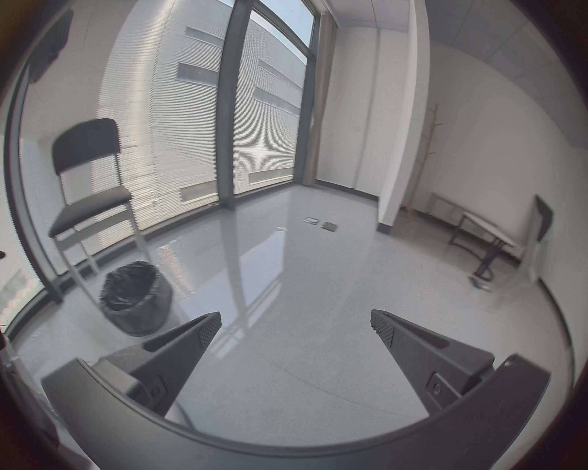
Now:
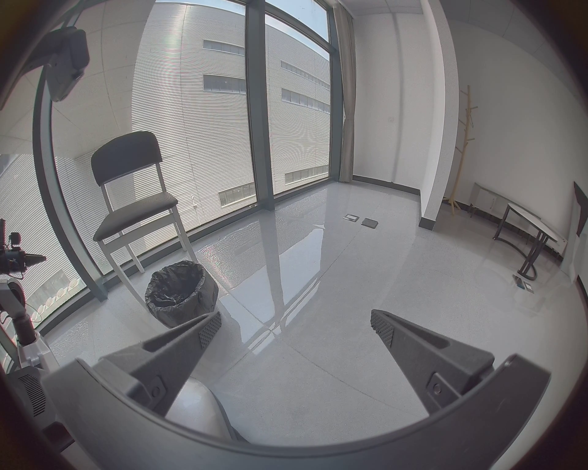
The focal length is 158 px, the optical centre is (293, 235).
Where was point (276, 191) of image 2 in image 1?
[238, 190]
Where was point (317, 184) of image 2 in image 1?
[280, 186]
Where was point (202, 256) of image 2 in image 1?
[158, 256]
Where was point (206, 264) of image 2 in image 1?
[162, 265]
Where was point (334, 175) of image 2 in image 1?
[298, 178]
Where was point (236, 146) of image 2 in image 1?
[201, 141]
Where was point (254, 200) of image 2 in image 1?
[215, 199]
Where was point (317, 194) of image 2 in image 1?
[280, 196]
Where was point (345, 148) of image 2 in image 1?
[311, 153]
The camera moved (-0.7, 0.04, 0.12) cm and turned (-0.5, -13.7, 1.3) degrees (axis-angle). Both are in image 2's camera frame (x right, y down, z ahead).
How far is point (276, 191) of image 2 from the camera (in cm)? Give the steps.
Match in image 1: (238, 190)
Lens distortion: small
Without the rotation = (238, 190) rotated by (0.5, 13.7, -1.3) degrees = (277, 192)
Disparity in x = 277 - 276 = 1 px, too small to triangulate
Depth by eye: about 168.4 cm
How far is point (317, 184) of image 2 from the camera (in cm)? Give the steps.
Match in image 1: (280, 186)
Lens distortion: small
Without the rotation = (280, 186) rotated by (0.5, 13.7, -1.3) degrees = (317, 184)
Disparity in x = 317 - 317 = 0 px, too small to triangulate
Depth by eye: about 217.2 cm
